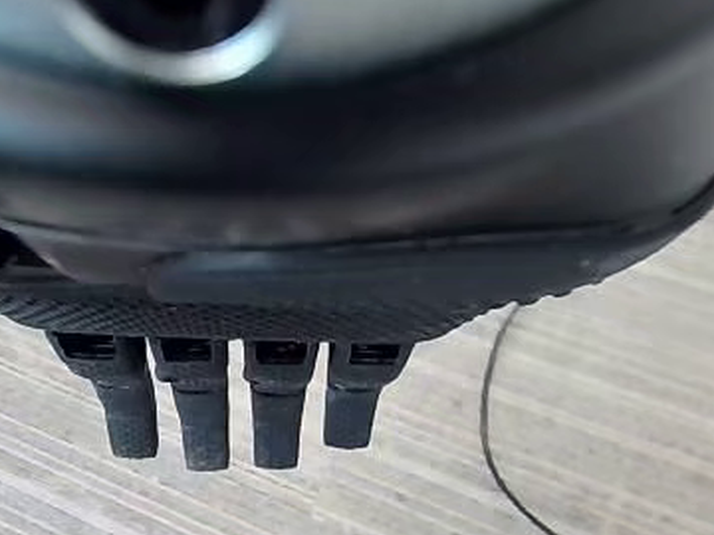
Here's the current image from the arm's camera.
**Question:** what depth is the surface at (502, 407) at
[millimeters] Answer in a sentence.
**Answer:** It's 663mm away.

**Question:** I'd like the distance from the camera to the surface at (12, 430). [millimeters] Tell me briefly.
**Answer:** Somewhere near 693mm.

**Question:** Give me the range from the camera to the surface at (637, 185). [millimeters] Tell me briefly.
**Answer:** 74mm from the camera.

